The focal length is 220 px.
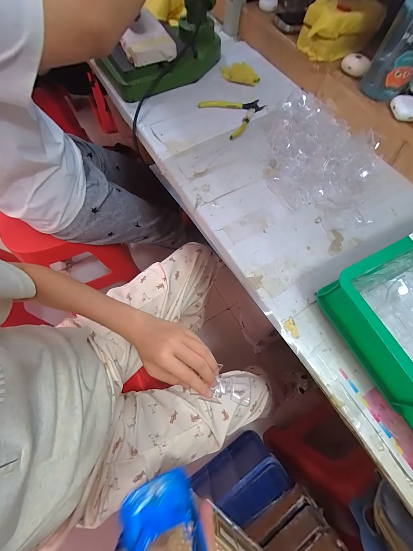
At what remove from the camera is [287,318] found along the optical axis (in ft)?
1.12

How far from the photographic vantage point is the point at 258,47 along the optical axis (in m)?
0.66

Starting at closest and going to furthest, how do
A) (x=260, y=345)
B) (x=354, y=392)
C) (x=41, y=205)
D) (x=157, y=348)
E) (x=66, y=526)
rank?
(x=157, y=348), (x=354, y=392), (x=66, y=526), (x=41, y=205), (x=260, y=345)

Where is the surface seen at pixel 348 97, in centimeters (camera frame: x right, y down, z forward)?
(30.8, -38.5, 48.0)

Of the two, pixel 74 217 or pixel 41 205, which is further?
pixel 74 217

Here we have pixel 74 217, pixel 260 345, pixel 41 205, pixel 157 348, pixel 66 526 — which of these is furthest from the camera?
pixel 260 345

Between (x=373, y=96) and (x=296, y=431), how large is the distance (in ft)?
3.39

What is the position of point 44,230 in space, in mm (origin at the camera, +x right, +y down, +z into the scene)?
(-434, -122, 596)

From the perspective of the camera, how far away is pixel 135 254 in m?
1.12

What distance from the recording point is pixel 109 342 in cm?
47.8

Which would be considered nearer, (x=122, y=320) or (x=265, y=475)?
(x=122, y=320)

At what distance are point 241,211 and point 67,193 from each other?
43.1 centimetres

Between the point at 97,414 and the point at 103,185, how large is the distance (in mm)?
565

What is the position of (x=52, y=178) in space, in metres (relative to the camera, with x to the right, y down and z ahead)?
(-0.353, -0.222, 0.508)

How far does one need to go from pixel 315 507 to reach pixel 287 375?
49.7 cm

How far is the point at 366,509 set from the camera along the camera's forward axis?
484 millimetres

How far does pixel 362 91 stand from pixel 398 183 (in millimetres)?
225

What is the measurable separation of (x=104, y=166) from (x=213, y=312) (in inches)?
29.76

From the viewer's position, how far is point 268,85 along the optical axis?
1.910 ft

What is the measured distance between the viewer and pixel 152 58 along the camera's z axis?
0.50 meters

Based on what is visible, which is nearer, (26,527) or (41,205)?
(26,527)

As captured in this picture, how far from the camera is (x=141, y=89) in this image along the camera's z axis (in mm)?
524

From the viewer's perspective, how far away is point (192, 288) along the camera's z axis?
59.5 centimetres
